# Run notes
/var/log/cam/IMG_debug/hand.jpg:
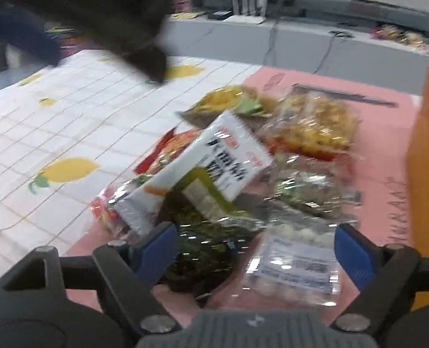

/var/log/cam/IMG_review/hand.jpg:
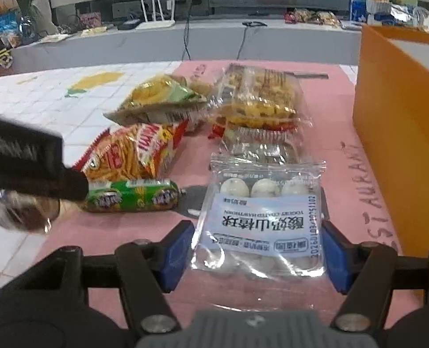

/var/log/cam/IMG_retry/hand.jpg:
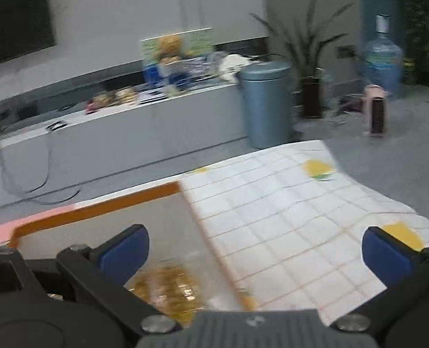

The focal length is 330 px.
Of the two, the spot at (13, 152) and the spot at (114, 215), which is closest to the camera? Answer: spot at (114, 215)
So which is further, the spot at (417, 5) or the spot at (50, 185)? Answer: spot at (417, 5)
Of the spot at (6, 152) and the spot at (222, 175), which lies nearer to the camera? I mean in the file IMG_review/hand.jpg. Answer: spot at (6, 152)
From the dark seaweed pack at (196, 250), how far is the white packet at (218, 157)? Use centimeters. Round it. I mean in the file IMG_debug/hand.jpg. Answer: 8
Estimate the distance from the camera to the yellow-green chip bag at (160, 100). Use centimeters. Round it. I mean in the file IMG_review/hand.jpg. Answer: 30
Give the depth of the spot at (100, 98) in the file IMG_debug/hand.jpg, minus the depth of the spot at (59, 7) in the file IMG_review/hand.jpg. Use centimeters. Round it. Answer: -123
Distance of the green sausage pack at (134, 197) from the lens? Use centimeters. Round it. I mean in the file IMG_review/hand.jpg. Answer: 23
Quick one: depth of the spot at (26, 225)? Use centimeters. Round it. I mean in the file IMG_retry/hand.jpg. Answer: 32
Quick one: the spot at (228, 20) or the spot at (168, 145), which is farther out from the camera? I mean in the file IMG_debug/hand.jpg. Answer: spot at (228, 20)
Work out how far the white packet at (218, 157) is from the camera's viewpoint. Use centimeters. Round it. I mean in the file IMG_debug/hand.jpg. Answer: 26
